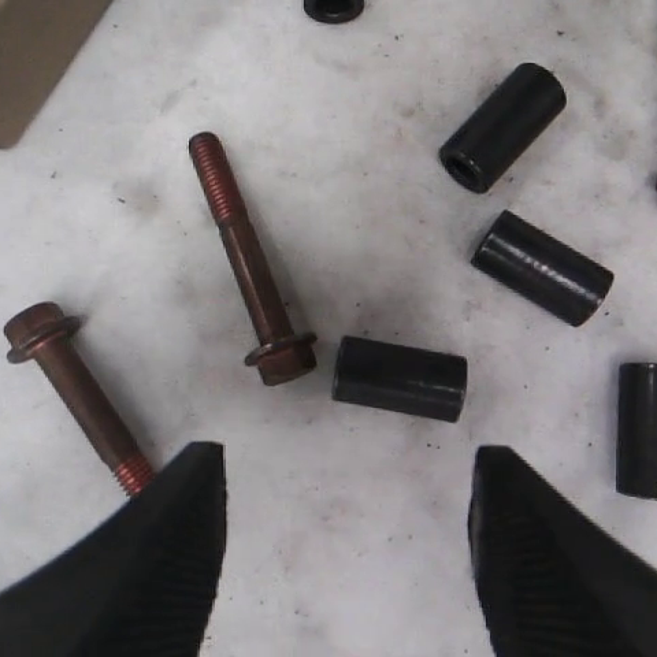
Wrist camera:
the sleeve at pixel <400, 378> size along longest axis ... 1.3 inches
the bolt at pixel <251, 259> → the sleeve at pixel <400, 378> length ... 2.0 inches
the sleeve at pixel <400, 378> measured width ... 0.7 inches
